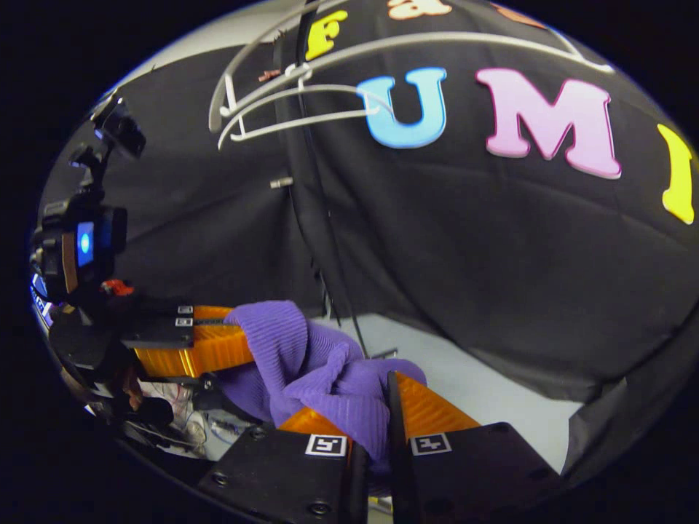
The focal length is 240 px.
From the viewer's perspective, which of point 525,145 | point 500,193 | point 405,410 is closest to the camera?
point 405,410

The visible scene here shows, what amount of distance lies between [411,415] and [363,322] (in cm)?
127.5

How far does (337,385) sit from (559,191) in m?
0.594

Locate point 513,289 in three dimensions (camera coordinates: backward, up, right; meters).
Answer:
(-0.602, -0.097, 0.519)

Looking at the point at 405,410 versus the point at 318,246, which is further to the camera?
the point at 318,246

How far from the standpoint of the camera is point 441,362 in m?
0.958

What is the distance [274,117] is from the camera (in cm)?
78.3

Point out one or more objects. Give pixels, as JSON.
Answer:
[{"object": "purple garment", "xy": [286, 346]}]

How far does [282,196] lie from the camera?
41.69 inches

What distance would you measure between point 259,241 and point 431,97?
1.002 metres

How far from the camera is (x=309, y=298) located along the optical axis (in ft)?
4.681

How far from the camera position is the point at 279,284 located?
127.2 cm

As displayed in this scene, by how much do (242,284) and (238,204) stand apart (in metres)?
0.473

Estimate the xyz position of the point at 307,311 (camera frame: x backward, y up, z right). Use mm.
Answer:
(-1461, -358, -276)

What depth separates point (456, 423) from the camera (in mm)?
62

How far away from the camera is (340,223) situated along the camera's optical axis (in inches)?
42.70

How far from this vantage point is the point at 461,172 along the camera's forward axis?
1.754 feet

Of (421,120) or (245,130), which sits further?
(245,130)
